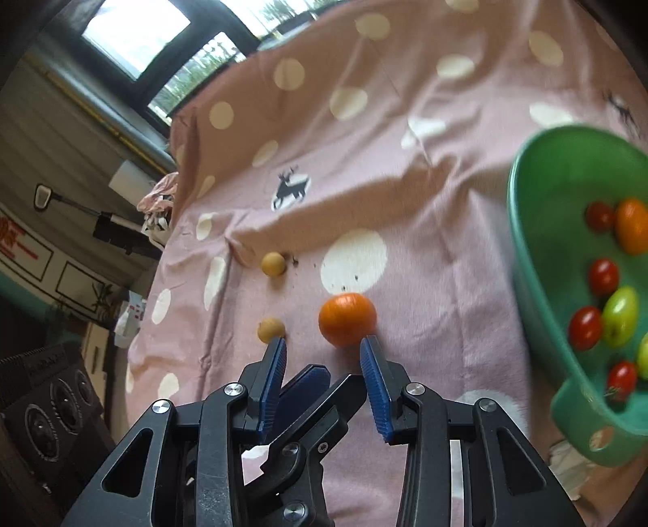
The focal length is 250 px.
Question: When you look at this picture and think about how far things are from the camera, which would you say is nearer, point column 388, row 329 or point column 235, row 113? Answer in a sentence.
Answer: Point column 388, row 329 is closest.

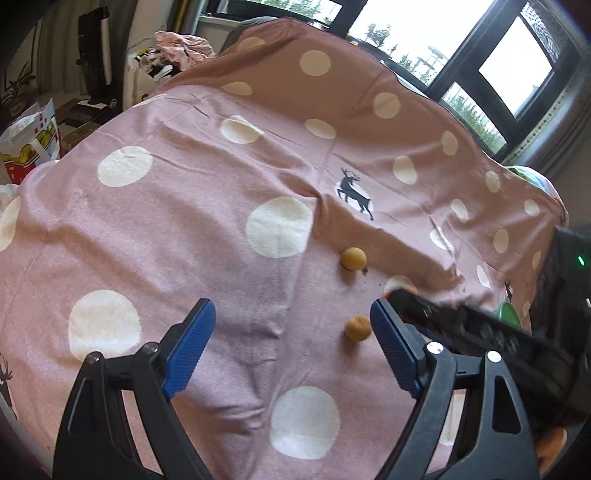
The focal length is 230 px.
Question: When you look at this picture and think about how far things are from the camera, which would you say is nearer, point column 125, row 377 or point column 222, row 68? Answer in a sentence.
Answer: Point column 125, row 377 is closest.

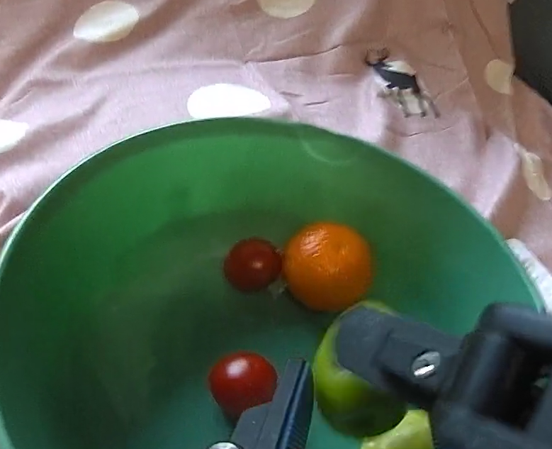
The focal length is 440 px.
Question: When you look at this picture and think about how far things are from the camera, which would you say is nearer, point column 362, row 343 or point column 550, row 307? Answer in a sentence.
Answer: Point column 362, row 343 is closest.

